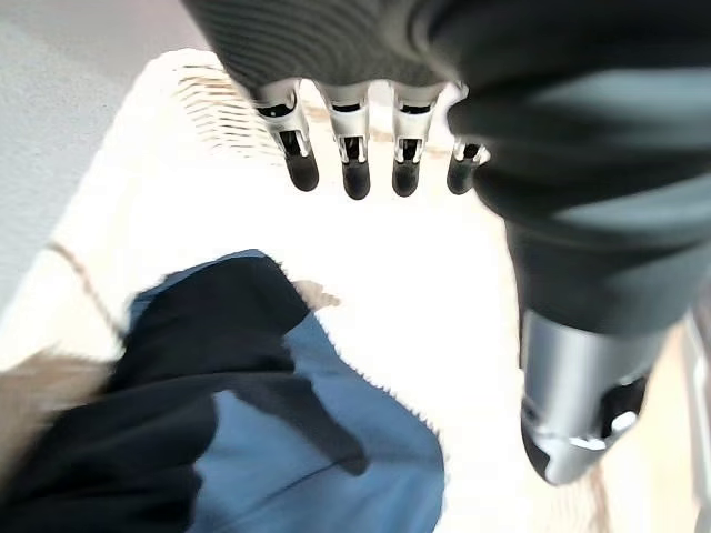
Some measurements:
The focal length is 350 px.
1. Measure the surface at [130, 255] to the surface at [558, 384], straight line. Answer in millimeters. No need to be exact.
259
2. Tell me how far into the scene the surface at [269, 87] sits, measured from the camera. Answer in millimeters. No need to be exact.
87
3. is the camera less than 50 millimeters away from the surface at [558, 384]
No
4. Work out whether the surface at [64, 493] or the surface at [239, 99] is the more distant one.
surface at [239, 99]
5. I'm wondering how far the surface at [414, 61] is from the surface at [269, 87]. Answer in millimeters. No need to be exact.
40
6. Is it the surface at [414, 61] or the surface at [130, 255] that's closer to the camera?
surface at [414, 61]
